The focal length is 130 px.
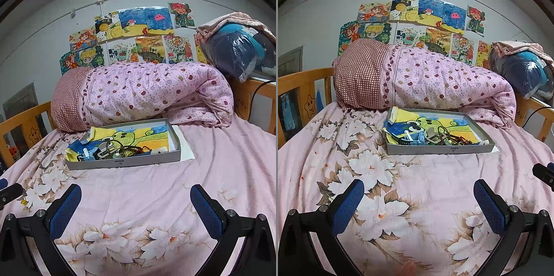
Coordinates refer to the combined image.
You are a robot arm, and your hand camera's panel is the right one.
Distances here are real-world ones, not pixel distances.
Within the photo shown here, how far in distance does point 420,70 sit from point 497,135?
43.7 centimetres

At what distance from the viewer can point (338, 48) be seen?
836 millimetres

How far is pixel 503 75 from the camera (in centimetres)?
61.4

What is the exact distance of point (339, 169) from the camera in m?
0.247

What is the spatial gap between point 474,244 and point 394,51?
726 millimetres

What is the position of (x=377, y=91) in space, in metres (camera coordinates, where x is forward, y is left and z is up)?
(0.492, 0.156, 0.191)

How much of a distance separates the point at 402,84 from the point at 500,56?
0.667 m

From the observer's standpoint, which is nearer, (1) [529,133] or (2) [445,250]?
(2) [445,250]

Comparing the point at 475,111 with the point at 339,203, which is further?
the point at 475,111

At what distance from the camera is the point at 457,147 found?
34.8 cm

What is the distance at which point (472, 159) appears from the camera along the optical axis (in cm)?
34.5

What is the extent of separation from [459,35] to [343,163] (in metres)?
1.432

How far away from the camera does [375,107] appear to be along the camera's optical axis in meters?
0.543

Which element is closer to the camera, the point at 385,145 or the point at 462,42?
the point at 385,145

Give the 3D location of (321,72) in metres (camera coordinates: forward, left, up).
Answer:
(0.441, 0.447, 0.315)

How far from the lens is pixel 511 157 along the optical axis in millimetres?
359

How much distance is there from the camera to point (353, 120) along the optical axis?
47.0 cm
